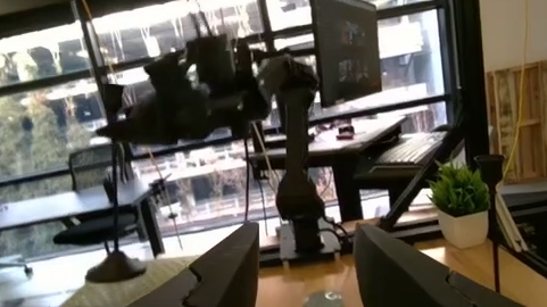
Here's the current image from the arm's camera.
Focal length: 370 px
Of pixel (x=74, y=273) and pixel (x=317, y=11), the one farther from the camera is pixel (x=74, y=273).
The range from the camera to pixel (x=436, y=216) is 79.7 centimeters.
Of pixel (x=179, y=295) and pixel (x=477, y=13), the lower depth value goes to pixel (x=179, y=295).
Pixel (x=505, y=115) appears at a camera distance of 314.5 centimeters.
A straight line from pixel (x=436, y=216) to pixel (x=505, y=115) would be 289.0 centimeters long.
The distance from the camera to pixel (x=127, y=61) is 330.1 centimeters.
